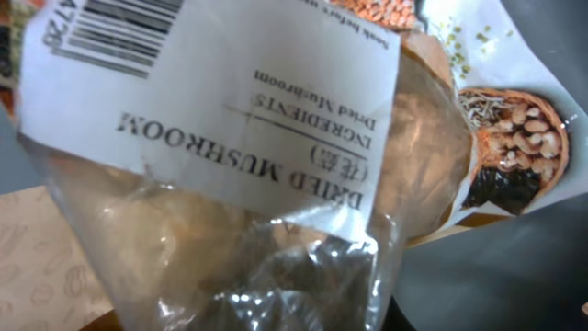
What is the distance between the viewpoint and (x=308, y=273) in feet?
0.24
